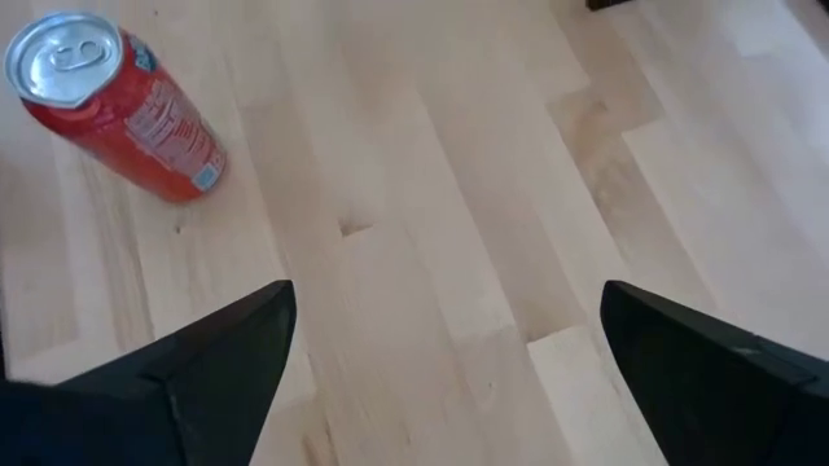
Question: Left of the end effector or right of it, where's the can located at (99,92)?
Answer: left

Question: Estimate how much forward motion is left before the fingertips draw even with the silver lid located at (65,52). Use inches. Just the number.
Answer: 5.0

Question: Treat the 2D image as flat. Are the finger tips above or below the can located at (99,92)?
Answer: below

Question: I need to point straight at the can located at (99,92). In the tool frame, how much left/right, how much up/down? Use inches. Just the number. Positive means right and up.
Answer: -6.5, 1.9

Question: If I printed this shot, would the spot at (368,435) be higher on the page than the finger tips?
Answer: no

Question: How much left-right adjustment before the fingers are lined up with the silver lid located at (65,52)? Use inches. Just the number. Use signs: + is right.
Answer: -7.2

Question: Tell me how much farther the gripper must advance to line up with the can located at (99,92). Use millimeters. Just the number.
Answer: 118

